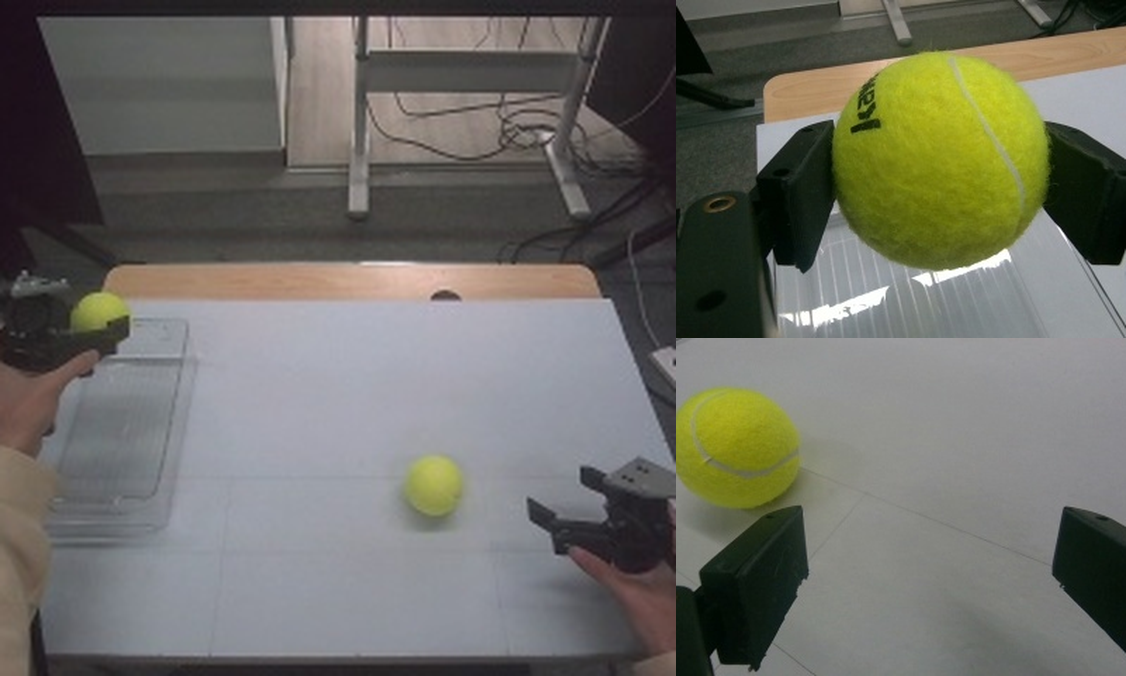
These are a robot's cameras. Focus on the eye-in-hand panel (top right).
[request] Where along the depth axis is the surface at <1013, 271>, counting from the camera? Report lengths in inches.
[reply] roughly 8.8 inches
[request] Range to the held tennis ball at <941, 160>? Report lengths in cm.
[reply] roughly 7.3 centimeters
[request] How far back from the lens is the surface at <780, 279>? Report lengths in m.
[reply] roughly 0.217 meters
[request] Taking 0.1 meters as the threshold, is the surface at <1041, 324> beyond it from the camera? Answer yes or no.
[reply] yes
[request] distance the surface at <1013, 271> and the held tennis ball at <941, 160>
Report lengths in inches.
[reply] roughly 7.2 inches
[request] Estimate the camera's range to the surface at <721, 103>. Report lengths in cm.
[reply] roughly 121.7 centimeters
